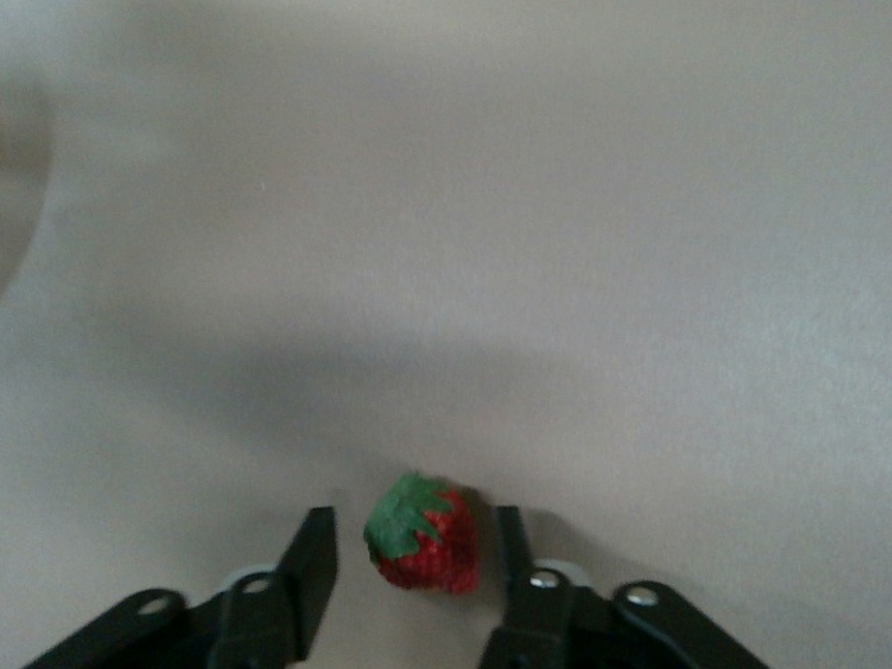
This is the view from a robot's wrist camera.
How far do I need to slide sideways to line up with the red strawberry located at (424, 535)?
The TCP must translate sideways to align with the red strawberry located at (424, 535), by 4 millimeters right.
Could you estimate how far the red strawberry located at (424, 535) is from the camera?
The red strawberry located at (424, 535) is at a depth of 148 millimeters.
